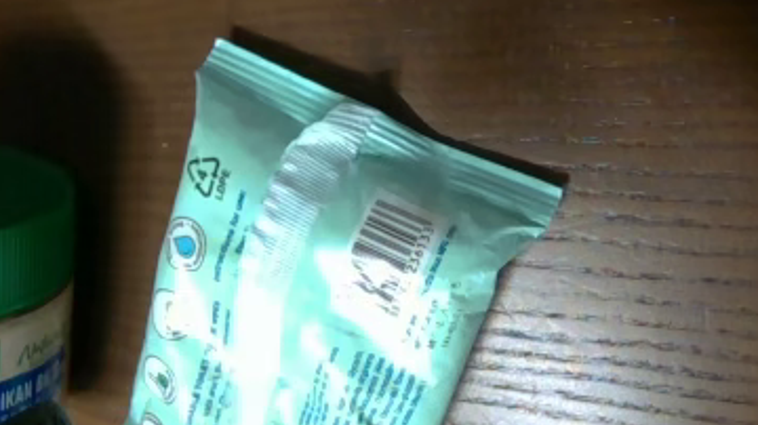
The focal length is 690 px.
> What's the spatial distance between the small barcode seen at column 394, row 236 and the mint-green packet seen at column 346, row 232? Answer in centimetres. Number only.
1.0
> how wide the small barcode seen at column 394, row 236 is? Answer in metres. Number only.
0.014
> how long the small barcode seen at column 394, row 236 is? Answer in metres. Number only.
0.020
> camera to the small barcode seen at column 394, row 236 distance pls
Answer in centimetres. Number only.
14.0
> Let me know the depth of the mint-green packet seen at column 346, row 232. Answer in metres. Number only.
0.142
